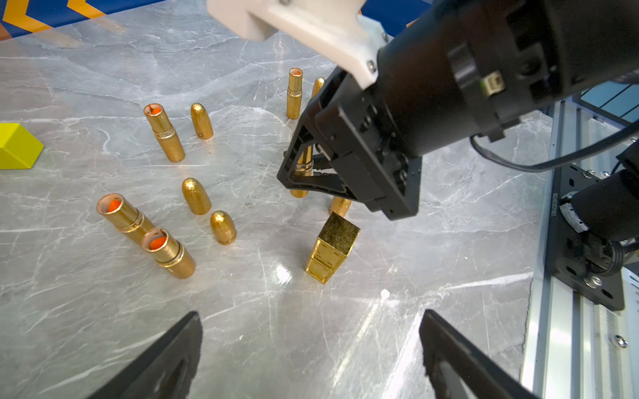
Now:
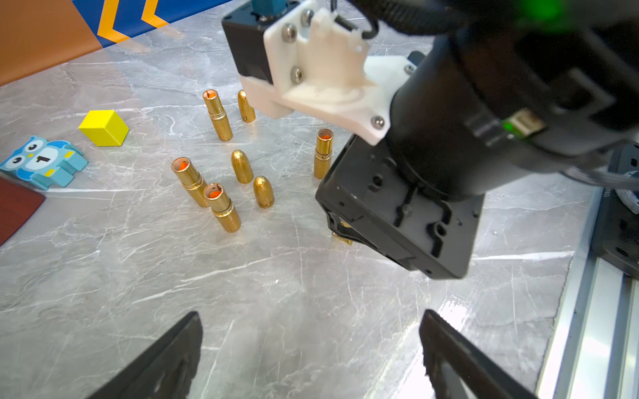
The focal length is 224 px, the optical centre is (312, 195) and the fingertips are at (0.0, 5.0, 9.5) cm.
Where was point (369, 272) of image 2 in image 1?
[346, 314]
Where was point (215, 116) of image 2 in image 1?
[161, 134]
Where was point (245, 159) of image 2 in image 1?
[199, 188]
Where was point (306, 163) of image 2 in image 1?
[272, 187]
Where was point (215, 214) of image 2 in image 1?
[160, 263]
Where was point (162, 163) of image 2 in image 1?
[91, 192]
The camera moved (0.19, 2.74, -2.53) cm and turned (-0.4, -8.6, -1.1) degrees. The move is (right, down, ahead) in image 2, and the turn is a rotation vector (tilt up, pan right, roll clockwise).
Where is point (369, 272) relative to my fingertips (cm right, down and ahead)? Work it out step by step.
In image 1: (346, 314)
Lens distortion: small
Without the rotation = (346, 314) rotated by (0.4, 8.6, 1.1) degrees = (379, 317)
Parallax in y = 317 − 272 = 45 px
Pixels from centre = 317 − 195 = 122 px
Depth = (focal length × move down − pixels from centre × move ahead) / parallax = (224 × 2.74 − 122 × (-2.53)) / 45 = (613.76 − (-308.66)) / 45 = 922.42 / 45 = 20.5 cm
Right of the camera ≈ 5.2 cm
Down from the camera ≈ 6.6 cm
From the fingertips = (right, down, depth) − fingertips = (5.2, 6.6, 20.5) − (0.0, 5.0, 9.5) = (5.2, 1.6, 11.0) cm
Between the fingers? no
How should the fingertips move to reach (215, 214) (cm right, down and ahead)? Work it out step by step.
In image 1: (160, 263)
Lens distortion: small
Without the rotation = (160, 263) rotated by (0.4, 8.6, 1.1) degrees = (204, 253)
Parallax in y = 253 − 214 = 39 px
Pixels from centre = 253 − 195 = 58 px
Depth = (focal length × move down − pixels from centre × move ahead) / parallax = (224 × 2.74 − 58 × (-2.53)) / 39 = (613.76 − (-146.74)) / 39 = 760.5 / 39 = 19.5 cm
Right of the camera = (x − centre x) × depth / focal length = (215 − 312) × 19.5 / 224 = -8.4 cm
Down from the camera = (y − centre y) × depth / focal length = (214 − 195) × 19.5 / 224 = 1.7 cm
From the fingertips = (right, down, depth) − fingertips = (-8.4, 1.7, 19.5) − (0.0, 5.0, 9.5) = (-8.4, -3.3, 10.0) cm
Between the fingers? no
